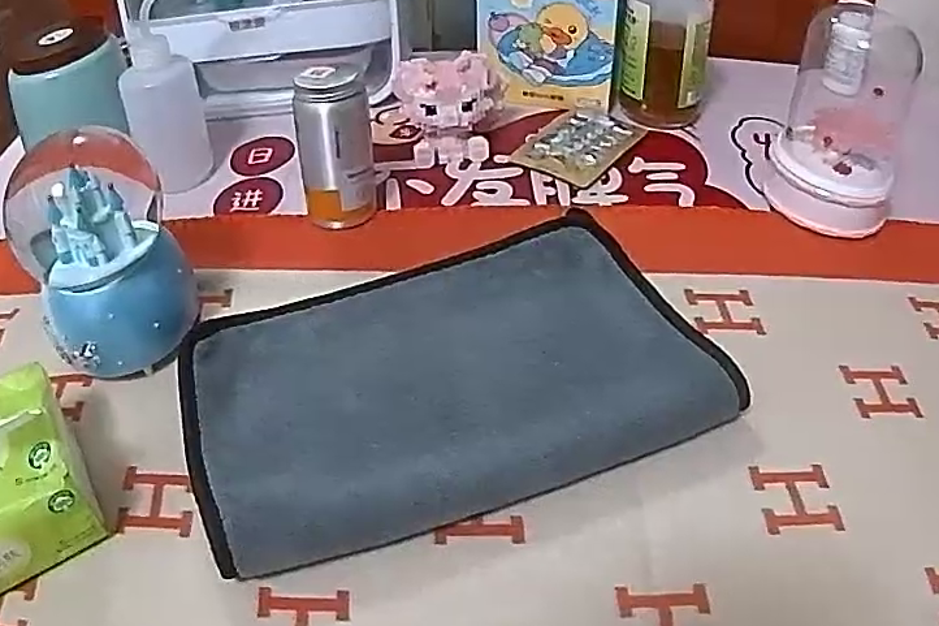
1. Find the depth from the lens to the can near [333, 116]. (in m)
~0.505 meters
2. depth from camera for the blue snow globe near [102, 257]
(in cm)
~42.9 centimeters
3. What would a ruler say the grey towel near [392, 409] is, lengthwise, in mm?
~296 millimeters
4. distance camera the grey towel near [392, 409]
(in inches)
~17.4 inches
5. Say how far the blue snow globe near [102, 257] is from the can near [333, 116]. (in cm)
~18.2 centimeters
